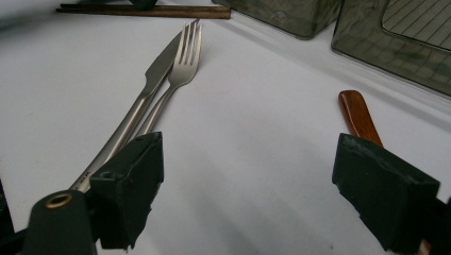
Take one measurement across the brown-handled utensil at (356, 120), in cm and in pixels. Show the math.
Actual size ≈ 1.6 cm
Opposite edges: (348, 124), (371, 114)
Size in the image = √((371 − 348)² + (124 − 114)²) = 25 px
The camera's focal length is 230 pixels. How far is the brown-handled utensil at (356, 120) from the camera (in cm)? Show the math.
Depth = focal length × actual size / size in the image = 230 × 1.6 / 25 = 14.7 cm
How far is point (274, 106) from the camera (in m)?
0.172
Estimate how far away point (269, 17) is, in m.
0.235
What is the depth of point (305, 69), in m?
0.194
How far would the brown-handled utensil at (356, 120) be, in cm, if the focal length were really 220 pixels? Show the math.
Depth = focal length × actual size / size in the image = 220 × 1.6 / 25 = 14.1 cm
